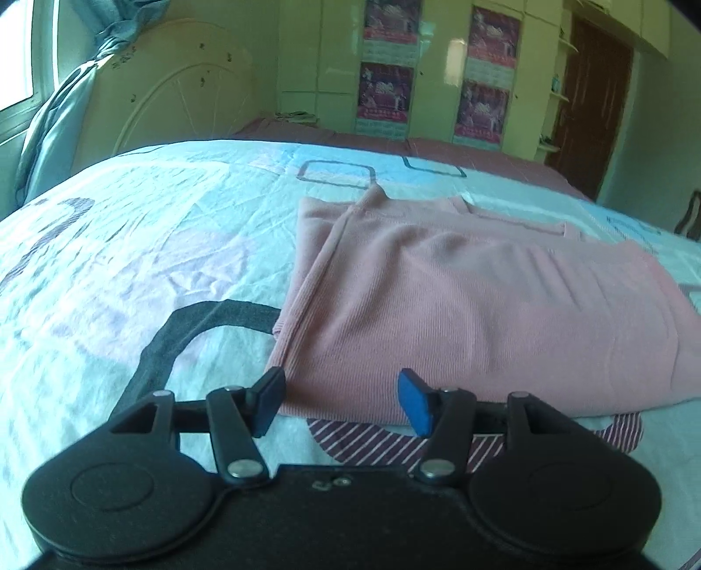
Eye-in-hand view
> What's the depth of the spot at pixel (369, 251) in this frame?
Its depth is about 27.3 cm.
> Distance to the spot at pixel (355, 89) exceeds distance to the spot at pixel (451, 339) by how much?
The spot at pixel (355, 89) is farther by 181.9 cm.
> What's the distance between the spot at pixel (355, 89) and the spot at pixel (186, 388)?
244.4 cm
